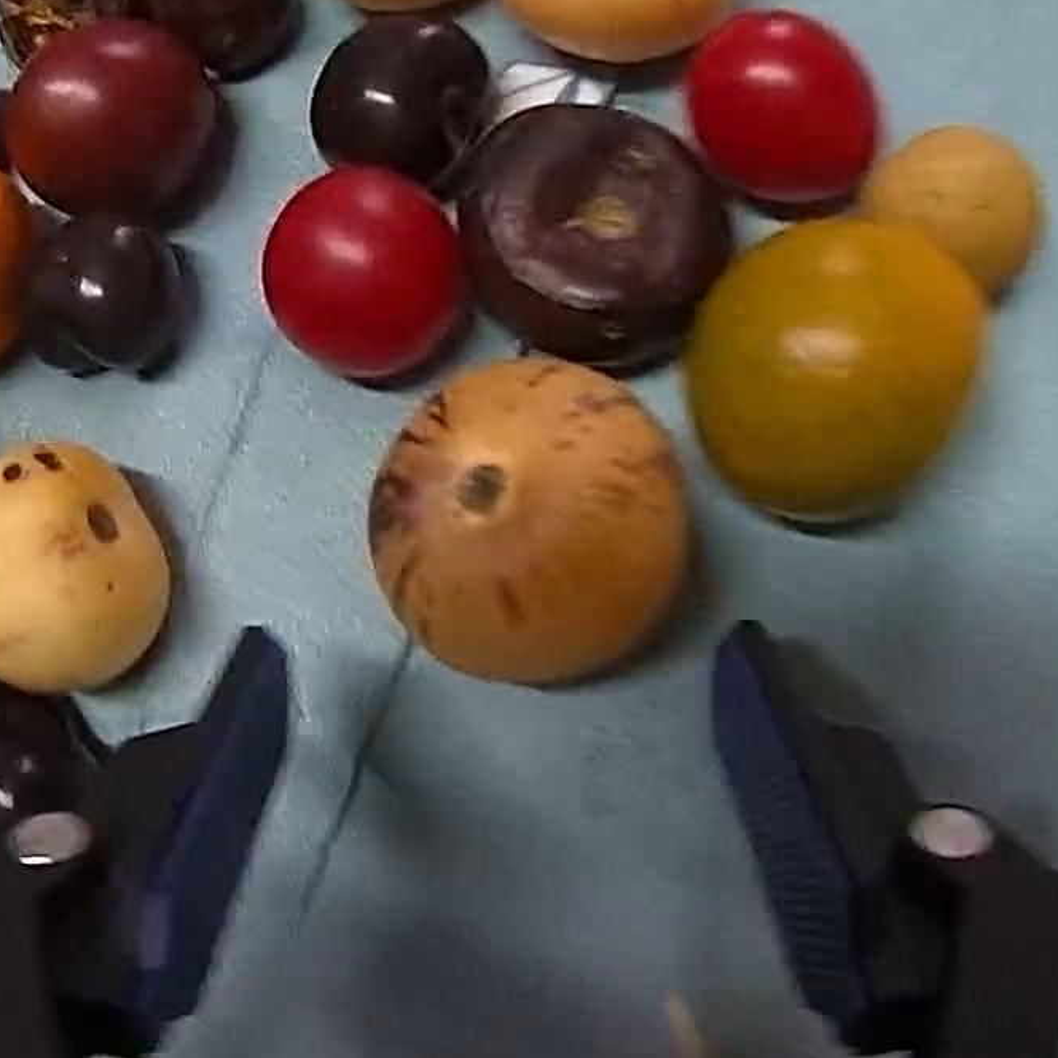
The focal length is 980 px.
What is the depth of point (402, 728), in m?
0.137
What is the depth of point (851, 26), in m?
0.164
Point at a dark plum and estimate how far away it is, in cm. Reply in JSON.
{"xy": [0, 762], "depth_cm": 12.8}
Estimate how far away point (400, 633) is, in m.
0.142
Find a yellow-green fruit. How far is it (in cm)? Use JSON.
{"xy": [832, 367], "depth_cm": 11.2}
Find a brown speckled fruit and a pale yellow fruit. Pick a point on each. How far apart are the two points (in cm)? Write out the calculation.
Brown speckled fruit: pixel (529, 523), depth ≈ 11.2 cm
Pale yellow fruit: pixel (51, 566), depth ≈ 12.7 cm
Gap in the image plane ≈ 6.8 cm
Depth gap = 12.7 − 11.2 = 1.5 cm
Distance = √(gap in the image plane² + depth gap²) = √(6.8² + 1.5²) = 7.0 cm
